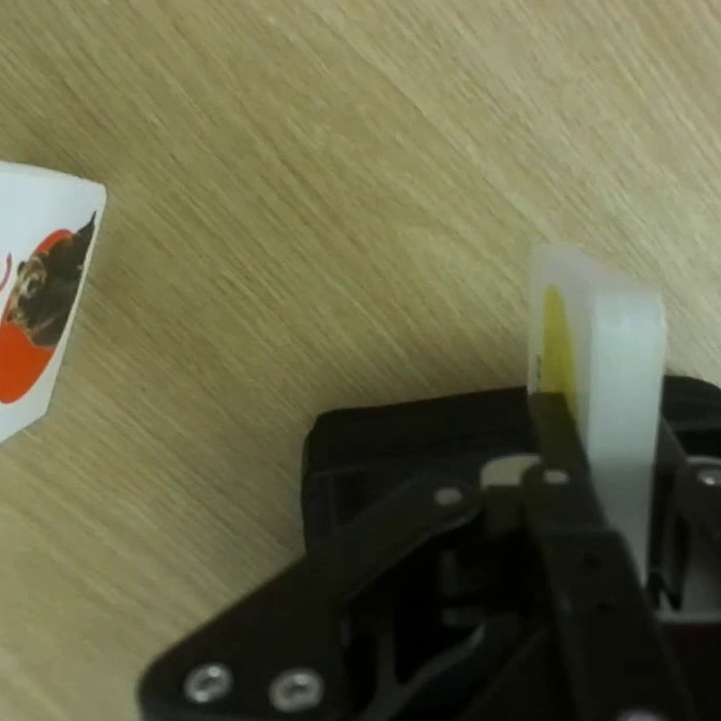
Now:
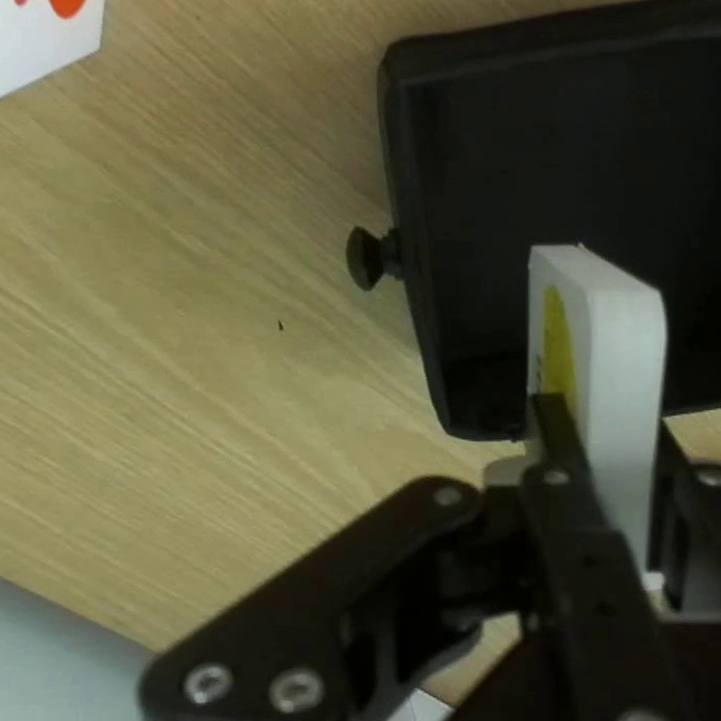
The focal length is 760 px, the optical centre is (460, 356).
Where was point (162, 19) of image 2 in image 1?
[109, 389]
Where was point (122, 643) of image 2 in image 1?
out of view
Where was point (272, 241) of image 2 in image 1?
[190, 591]
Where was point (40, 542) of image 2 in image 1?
out of view
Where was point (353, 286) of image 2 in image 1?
hidden
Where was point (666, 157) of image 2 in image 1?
hidden
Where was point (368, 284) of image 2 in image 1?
hidden
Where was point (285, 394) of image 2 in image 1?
out of view
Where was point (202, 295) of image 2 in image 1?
[110, 645]
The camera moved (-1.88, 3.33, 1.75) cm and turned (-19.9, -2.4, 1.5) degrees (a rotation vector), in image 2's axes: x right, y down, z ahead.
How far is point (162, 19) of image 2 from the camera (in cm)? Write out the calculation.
Same point in image 1: (109, 389)
Lens distortion: small
Corrected for the turn = (109, 389) rotated by (19.9, 2.4, -1.5) degrees = (130, 129)
Shift in y = 129 − 19 = 110 px
Pixels from centre = 129 − 356 = -227 px
Depth = (focal length × move down − pixels from centre × move ahead) ÷ shift = (760 × 3.33 − (-227) × 1.75) ÷ 110 = (2530.8 − (-397.25)) ÷ 110 = 2928.05 ÷ 110 = 26.6 cm
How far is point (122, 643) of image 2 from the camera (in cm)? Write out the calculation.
Same point in image 1: out of view, so can't triangulate
Depth by eye ≈ 43.3 cm
